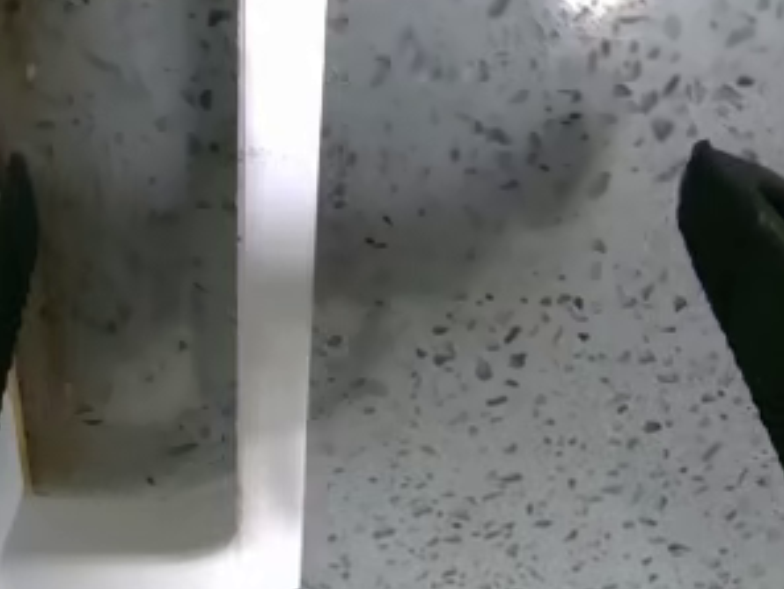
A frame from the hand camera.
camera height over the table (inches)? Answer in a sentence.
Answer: It's 5.6 inches up.
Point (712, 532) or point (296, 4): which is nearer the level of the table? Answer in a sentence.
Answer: Point (712, 532) is lower.
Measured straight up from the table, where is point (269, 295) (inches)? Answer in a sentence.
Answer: Its height is 1.1 inches.
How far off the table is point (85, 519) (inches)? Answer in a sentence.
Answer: It's 0.9 inches up.
